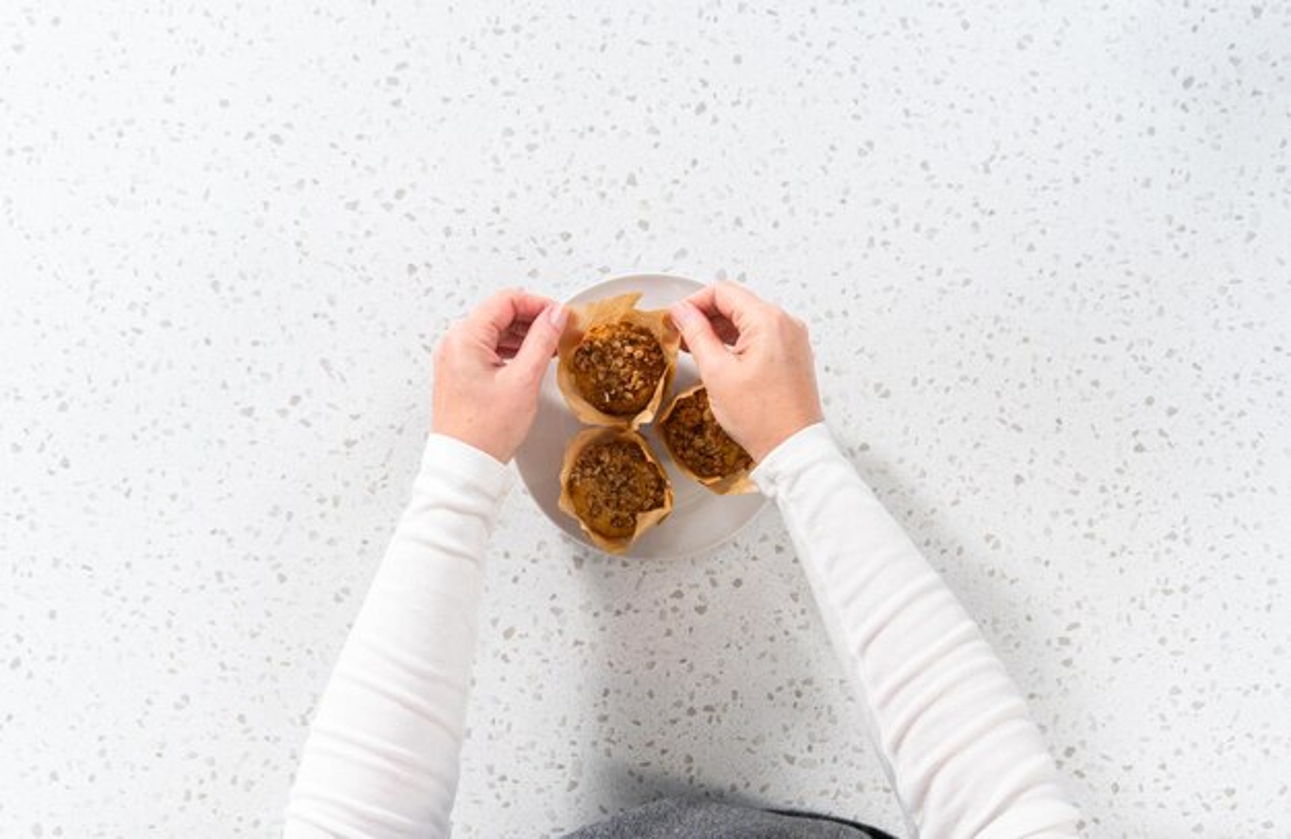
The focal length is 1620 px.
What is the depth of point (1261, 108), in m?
1.060
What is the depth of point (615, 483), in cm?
98.3
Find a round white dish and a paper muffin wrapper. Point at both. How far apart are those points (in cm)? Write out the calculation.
Round white dish: at (687, 495), depth ≈ 101.0 cm
Paper muffin wrapper: at (615, 316), depth ≈ 98.6 cm
Gap across the image ≈ 11.9 cm
Depth gap = 101.0 - 98.6 = 2.4 cm
Distance = sqrt(gap across the image^2 + depth gap^2) = sqrt(11.9^2 + 2.4^2) = 12.1 cm
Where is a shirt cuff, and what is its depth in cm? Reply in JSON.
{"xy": [795, 456], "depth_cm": 91.9}
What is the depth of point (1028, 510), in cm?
104.9
